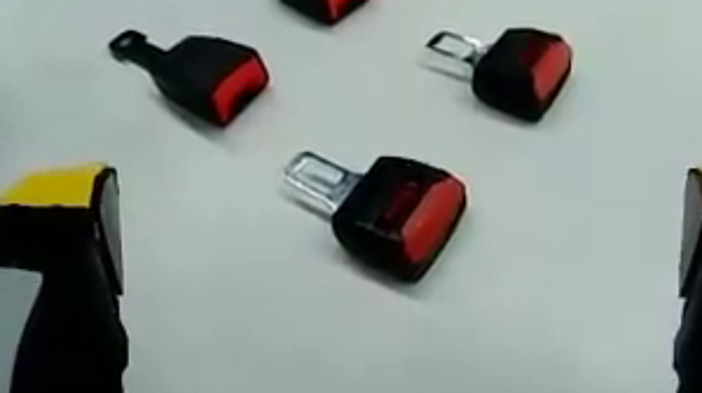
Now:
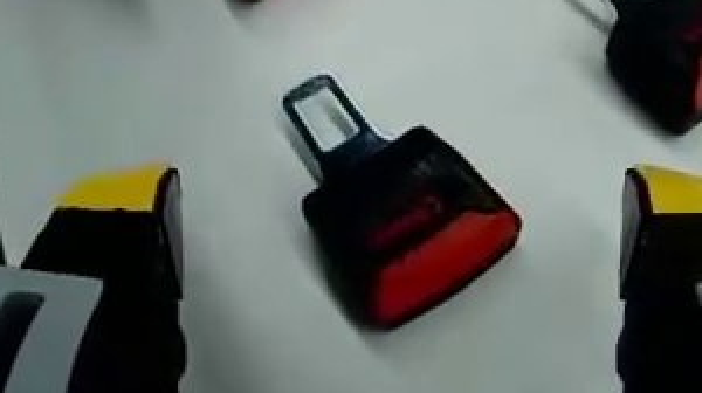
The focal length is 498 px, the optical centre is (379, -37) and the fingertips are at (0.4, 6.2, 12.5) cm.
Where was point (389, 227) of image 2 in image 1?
[390, 208]
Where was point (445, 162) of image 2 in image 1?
[407, 165]
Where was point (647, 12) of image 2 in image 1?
[489, 58]
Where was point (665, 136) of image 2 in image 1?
[527, 124]
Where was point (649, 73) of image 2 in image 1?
[503, 91]
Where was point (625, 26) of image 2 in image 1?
[479, 71]
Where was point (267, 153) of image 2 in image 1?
[280, 214]
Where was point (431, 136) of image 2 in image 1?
[391, 158]
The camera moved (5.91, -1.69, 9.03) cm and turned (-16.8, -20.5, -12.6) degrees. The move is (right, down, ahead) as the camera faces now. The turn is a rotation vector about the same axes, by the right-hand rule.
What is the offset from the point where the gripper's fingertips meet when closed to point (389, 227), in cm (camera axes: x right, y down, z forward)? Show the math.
Same point in image 1: (390, 208)
Lens distortion: significant, but it mostly cancels in the depth
Without the rotation = (390, 208) rotated by (16.8, 20.5, 12.6) degrees = (529, 69)
Parallax in y = 69 - 227 = -158 px
Pixels from centre = 69 - (-37) = 106 px
Depth = (focal length * move down - pixels from centre * move ahead) / parallax = (498 * (-1.69) - 106 * 9.03) / (-158) = (-841.62 - 957.18) / (-158) = -1798.8 / (-158) = 11.4 cm
Right of the camera ≈ 0.3 cm
Down from the camera ≈ 6.7 cm
From the fingertips = (right, down, depth) - fingertips = (0.3, 6.7, 11.4) - (0.4, 6.2, 12.5) = (-0.1, 0.5, -1.1) cm
Is that point where the fingertips would close? yes
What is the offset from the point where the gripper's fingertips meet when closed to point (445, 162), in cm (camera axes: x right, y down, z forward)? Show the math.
Same point in image 1: (407, 165)
Lens distortion: small
Without the rotation = (407, 165) rotated by (16.8, 20.5, 12.6) degrees = (557, 38)
Parallax in y = 38 - 162 = -124 px
Pixels from centre = 38 - (-37) = 75 px
Depth = (focal length * move down - pixels from centre * move ahead) / parallax = (498 * (-1.69) - 75 * 9.03) / (-124) = (-841.62 - 677.25) / (-124) = -1518.87 / (-124) = 12.2 cm
Right of the camera ≈ 1.8 cm
Down from the camera ≈ 5.3 cm
From the fingertips = (right, down, depth) - fingertips = (1.8, 5.3, 12.2) - (0.4, 6.2, 12.5) = (1.4, -0.9, -0.3) cm
Is that point where the fingertips would close? yes
